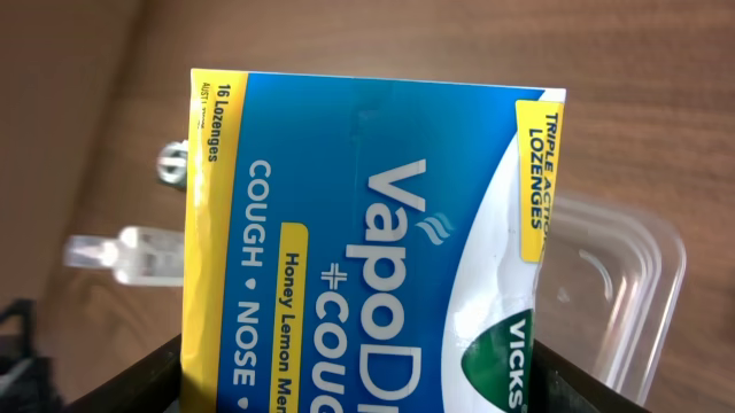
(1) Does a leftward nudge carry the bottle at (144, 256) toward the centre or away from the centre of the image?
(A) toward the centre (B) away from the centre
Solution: (B)
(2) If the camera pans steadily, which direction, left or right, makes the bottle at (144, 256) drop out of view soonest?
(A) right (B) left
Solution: (A)
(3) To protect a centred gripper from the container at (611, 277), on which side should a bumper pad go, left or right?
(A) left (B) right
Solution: (B)
